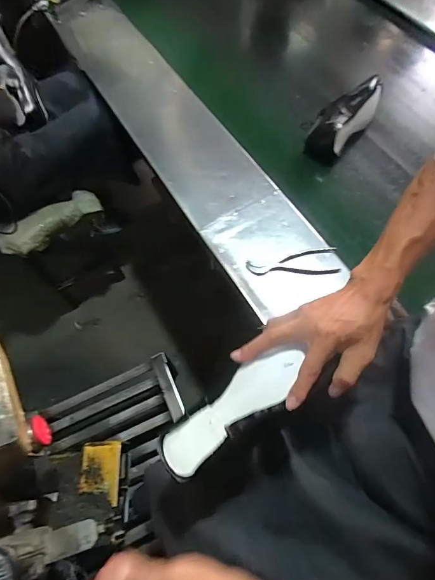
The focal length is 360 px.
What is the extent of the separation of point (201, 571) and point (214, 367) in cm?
105.7

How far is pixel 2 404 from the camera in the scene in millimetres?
612

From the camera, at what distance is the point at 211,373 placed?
1.384m

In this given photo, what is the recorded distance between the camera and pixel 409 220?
0.423 metres

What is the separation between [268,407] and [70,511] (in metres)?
0.743

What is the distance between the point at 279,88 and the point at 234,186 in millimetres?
603

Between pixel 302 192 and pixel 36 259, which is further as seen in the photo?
pixel 36 259

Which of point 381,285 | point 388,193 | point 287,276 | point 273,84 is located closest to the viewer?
point 381,285

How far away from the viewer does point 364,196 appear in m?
0.874

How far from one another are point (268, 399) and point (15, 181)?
40.23 inches

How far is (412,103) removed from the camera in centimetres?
102.4

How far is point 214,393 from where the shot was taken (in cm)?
134.3

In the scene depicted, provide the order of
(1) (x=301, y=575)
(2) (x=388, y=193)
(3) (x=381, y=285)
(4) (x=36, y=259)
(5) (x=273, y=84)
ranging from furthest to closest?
(4) (x=36, y=259)
(5) (x=273, y=84)
(2) (x=388, y=193)
(1) (x=301, y=575)
(3) (x=381, y=285)

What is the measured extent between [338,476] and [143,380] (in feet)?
2.543

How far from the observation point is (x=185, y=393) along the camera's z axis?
52.30 inches

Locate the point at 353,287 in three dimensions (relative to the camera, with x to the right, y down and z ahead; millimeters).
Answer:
(164, -3, 425)

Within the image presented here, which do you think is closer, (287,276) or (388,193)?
(287,276)

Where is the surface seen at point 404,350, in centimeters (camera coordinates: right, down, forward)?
(25.7, 8.4, 48.6)

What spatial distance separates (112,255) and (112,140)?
1.648 ft

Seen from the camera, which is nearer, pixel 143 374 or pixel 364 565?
pixel 364 565

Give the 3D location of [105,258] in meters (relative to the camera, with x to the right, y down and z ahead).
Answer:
(-0.463, -0.131, 1.495)

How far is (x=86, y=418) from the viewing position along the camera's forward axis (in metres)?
1.095

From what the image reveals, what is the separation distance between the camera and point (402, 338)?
0.493 metres
